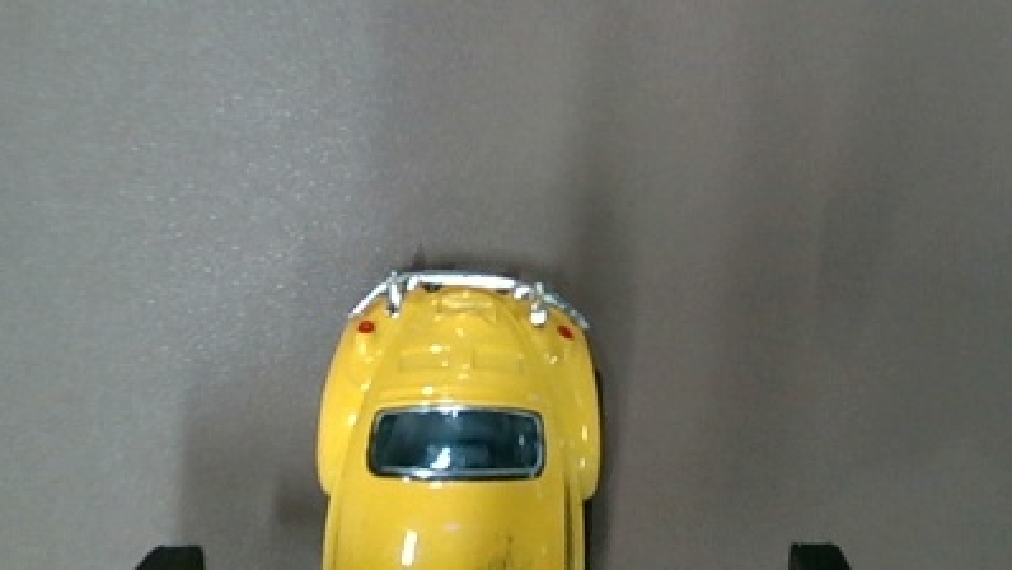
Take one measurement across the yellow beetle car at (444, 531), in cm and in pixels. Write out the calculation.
Actual span ≈ 3.8 cm
Endpoints: (326, 528), (582, 536)
Span in pixels = sqrt((582 - 326)^2 + (536 - 528)^2) = 256 px
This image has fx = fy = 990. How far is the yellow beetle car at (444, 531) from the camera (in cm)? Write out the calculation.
Distance = focal length * actual span / span in pixels = 990 * 3.8 / 256 = 14.7 cm
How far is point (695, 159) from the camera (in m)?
0.174
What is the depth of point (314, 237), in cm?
17.2
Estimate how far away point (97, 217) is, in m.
0.170
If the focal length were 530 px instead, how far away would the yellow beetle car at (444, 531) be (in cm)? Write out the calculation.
Distance = focal length * actual span / span in pixels = 530 * 3.8 / 256 = 7.9 cm
